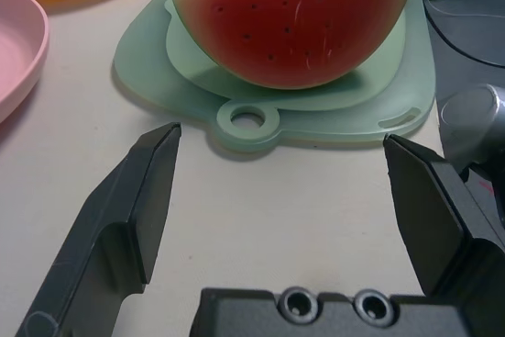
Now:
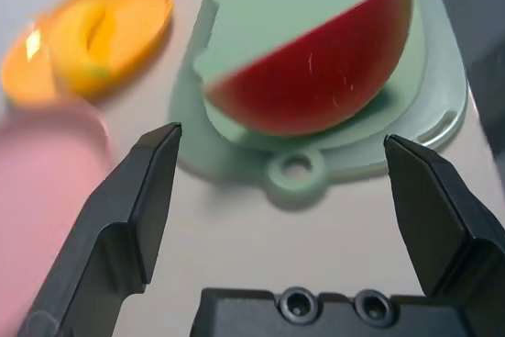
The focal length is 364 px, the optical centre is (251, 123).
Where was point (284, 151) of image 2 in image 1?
[240, 100]
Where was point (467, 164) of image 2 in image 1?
hidden
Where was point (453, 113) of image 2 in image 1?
[417, 111]
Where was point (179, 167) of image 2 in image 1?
[118, 90]
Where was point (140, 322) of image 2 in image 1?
[13, 233]
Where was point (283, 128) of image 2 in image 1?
[248, 72]
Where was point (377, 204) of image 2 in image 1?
[323, 174]
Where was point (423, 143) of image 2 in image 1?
[384, 129]
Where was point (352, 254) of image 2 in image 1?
[285, 215]
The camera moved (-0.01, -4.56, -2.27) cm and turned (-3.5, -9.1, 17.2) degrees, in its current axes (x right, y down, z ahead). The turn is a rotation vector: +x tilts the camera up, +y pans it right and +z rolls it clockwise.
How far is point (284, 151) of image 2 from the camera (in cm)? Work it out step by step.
Same point in image 1: (240, 100)
Lens distortion: small
With the camera's turn undone = (240, 100) rotated by (3.5, 9.1, -17.2) degrees = (288, 73)
Parallax in y = 73 - 151 = -78 px
Pixels from centre = 73 - 123 = -50 px
Depth = (focal length * move down - pixels from centre * move ahead) / parallax = (364 * (-4.56) - (-50) * (-2.27)) / (-78) = (-1659.84 - 113.5) / (-78) = -1773.34 / (-78) = 22.7 cm
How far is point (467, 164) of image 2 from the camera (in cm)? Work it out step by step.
Same point in image 1: hidden, so can't triangulate
Depth ≈ 19.6 cm
